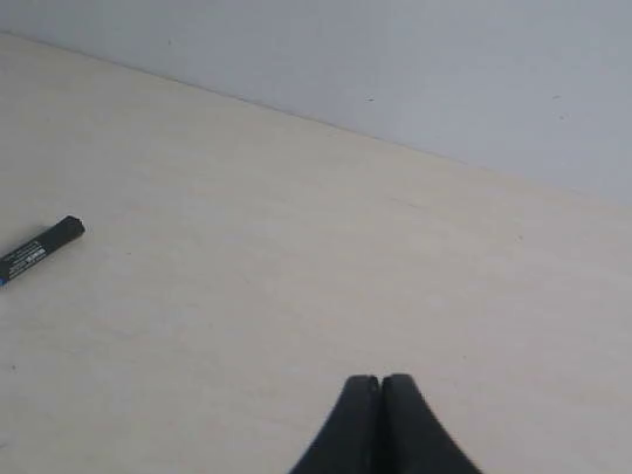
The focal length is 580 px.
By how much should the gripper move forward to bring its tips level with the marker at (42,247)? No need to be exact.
26cm

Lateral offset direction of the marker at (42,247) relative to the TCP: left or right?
Left

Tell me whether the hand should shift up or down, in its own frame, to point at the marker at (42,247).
Down

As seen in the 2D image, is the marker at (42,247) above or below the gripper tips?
Above

